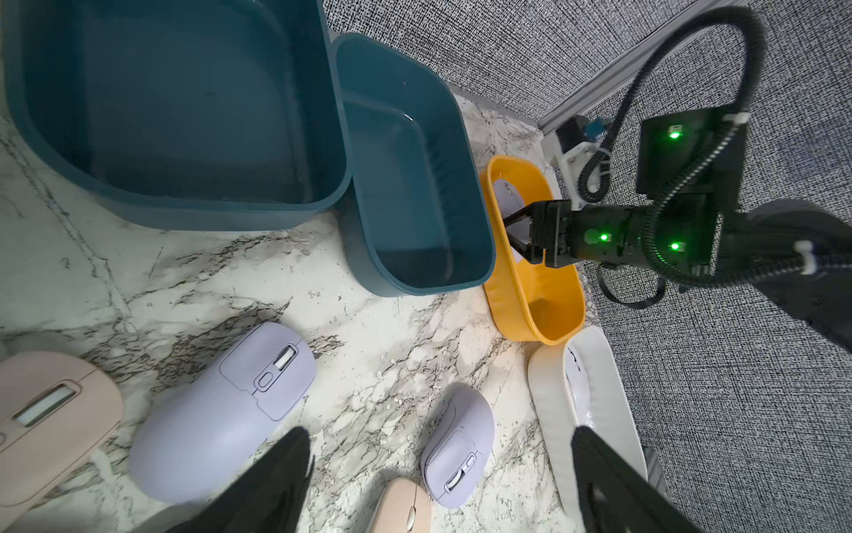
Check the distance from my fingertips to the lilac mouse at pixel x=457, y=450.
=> 20.8 centimeters
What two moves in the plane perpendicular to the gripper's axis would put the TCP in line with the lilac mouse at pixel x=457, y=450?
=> right: 2.1 centimeters, down: 17.3 centimeters
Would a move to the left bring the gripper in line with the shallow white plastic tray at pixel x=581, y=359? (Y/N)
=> N
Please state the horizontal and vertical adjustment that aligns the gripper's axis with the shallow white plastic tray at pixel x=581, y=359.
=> right: 23.2 centimeters, down: 24.0 centimeters
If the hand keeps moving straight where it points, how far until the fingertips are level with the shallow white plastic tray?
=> 29.8 centimeters
